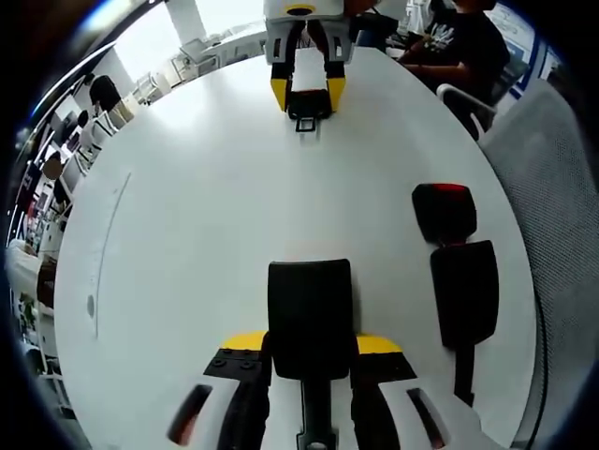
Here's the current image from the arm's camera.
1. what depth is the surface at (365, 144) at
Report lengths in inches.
7.4 inches
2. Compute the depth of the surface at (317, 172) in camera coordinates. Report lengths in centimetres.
17.8 centimetres
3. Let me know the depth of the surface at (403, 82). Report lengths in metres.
0.249 metres
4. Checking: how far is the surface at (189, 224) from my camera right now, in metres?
0.174 metres
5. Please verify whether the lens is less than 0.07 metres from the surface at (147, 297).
no
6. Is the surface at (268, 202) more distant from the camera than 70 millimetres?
yes
